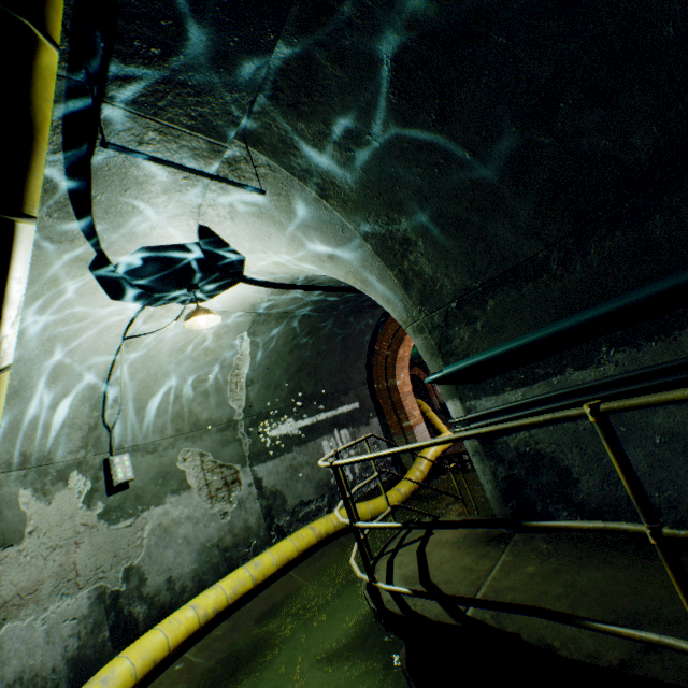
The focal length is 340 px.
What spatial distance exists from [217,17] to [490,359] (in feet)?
9.97

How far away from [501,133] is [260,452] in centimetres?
650

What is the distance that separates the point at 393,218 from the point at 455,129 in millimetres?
859

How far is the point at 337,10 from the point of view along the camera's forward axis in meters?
2.04

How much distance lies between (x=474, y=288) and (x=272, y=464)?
560 centimetres

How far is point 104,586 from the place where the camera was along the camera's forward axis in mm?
4336

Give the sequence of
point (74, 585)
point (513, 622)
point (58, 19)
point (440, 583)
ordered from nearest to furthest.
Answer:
point (58, 19) < point (513, 622) < point (440, 583) < point (74, 585)

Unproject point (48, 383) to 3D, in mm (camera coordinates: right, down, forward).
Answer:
(-3458, 460, 4031)

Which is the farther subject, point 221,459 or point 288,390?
point 288,390

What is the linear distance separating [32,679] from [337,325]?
6.76 m

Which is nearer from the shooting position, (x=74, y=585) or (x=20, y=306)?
(x=20, y=306)

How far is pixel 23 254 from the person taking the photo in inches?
41.2

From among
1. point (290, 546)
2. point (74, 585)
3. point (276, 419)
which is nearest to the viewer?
point (74, 585)

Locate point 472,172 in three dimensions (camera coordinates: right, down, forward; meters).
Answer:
(1.01, -1.35, 2.70)

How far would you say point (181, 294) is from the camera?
14.6ft

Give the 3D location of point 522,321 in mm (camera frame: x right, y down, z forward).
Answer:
(1554, -191, 2986)

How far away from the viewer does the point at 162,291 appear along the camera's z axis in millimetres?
4254

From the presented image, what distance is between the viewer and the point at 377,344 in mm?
9961

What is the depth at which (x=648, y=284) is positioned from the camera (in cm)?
224

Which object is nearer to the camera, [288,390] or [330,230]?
[330,230]

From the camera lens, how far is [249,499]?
6504 millimetres

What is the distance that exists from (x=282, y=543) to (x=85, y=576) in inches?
118

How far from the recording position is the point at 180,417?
5.93m
